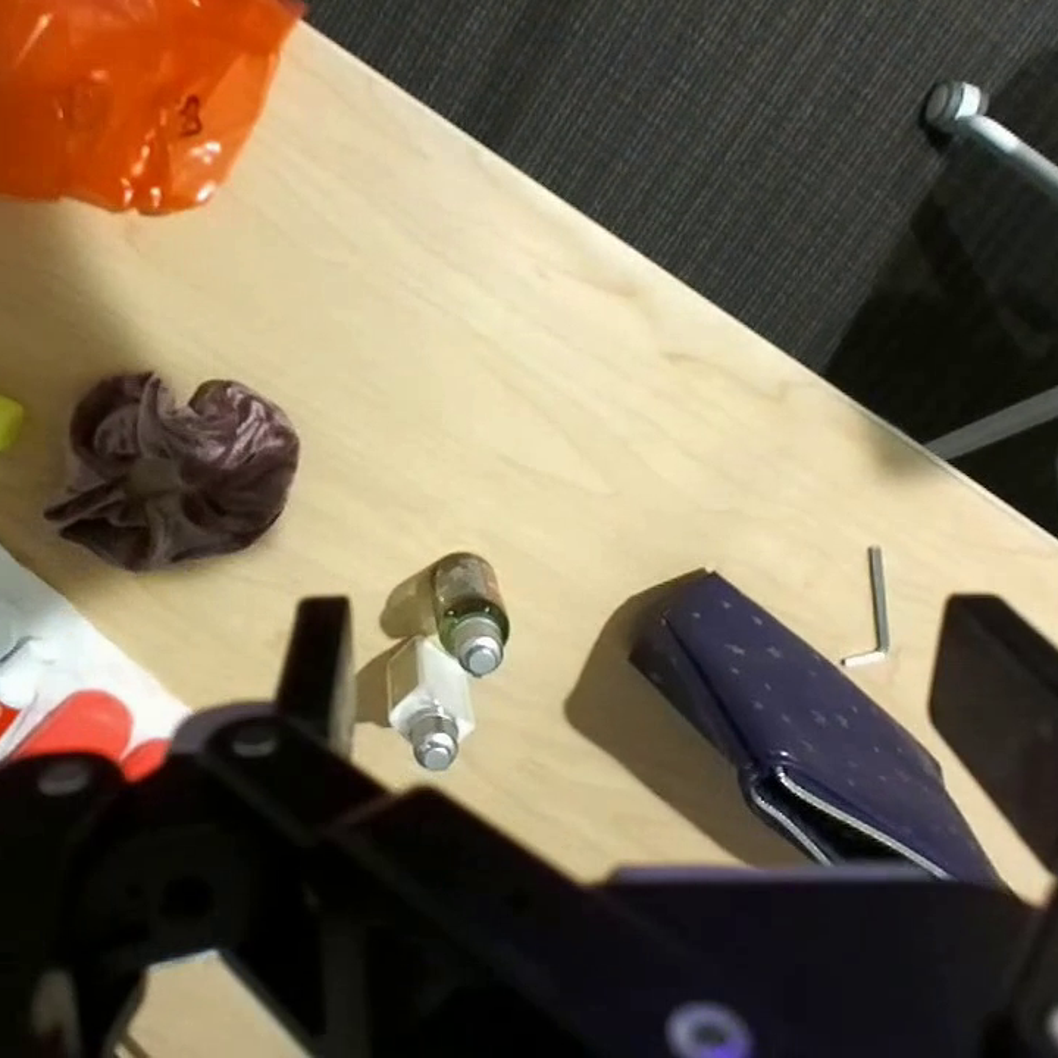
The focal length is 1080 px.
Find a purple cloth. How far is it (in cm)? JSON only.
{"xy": [184, 472], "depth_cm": 41.9}
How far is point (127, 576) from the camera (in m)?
0.47
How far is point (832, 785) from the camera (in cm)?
37.6
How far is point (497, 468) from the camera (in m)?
0.47
